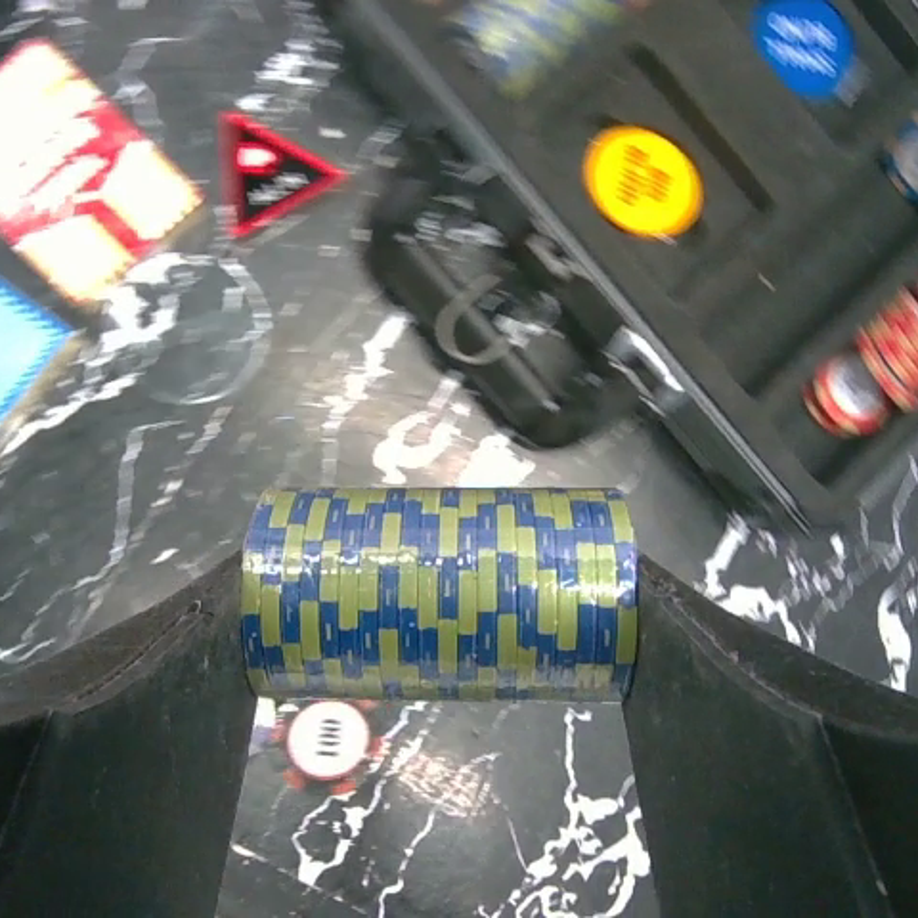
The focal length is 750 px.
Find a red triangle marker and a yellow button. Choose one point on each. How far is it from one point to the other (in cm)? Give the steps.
Red triangle marker: at (276, 176), depth ~ 32.7 cm
Yellow button: at (645, 182), depth ~ 31.9 cm
Offset across the image ~ 16.0 cm
Depth offset = 32.7 - 31.9 = 0.8 cm
Total distance = sqrt(offset across the image**2 + depth offset**2) = sqrt(16.0**2 + 0.8**2) = 16.0 cm
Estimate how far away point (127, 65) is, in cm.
32.6
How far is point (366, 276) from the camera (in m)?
0.34
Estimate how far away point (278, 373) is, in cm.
33.0
